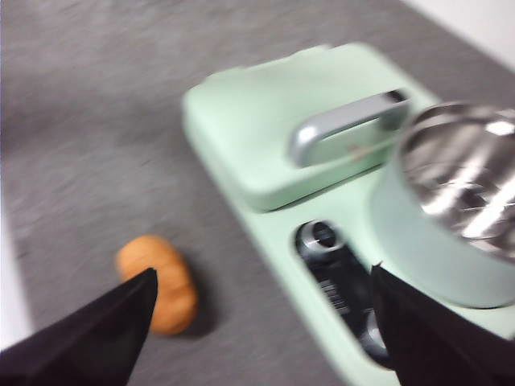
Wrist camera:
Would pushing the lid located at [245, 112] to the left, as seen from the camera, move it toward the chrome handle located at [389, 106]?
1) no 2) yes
1) no
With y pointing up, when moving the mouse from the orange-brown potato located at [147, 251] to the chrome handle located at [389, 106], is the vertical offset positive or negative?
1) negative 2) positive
2) positive
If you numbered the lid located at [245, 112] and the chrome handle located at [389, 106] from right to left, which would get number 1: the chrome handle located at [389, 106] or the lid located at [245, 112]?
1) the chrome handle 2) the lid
1) the chrome handle
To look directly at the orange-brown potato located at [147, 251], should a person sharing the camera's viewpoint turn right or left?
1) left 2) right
1) left
